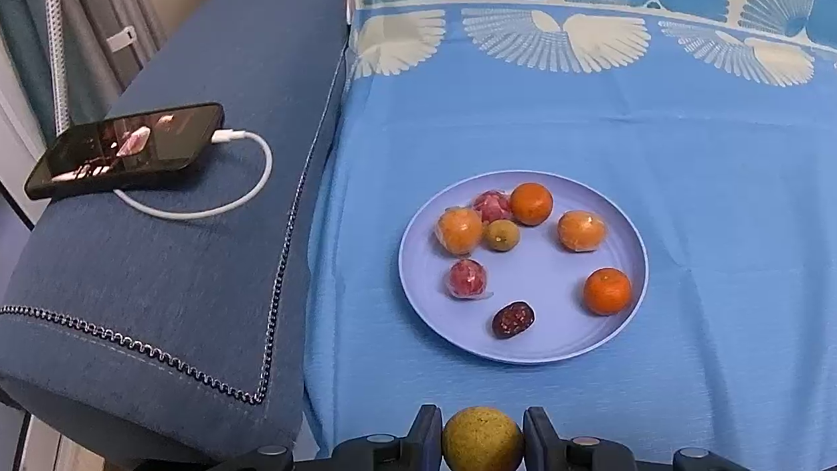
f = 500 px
Input: To start with the rightmost of the two items in the image, which should the arm pick up, the phone or the round yellow-green fruit @ (479, 440)?
Output: The round yellow-green fruit
Input: Seen from the camera, does reaching the phone from its left put the hand between the round yellow-green fruit @ (479, 440) and the phone?
Output: No
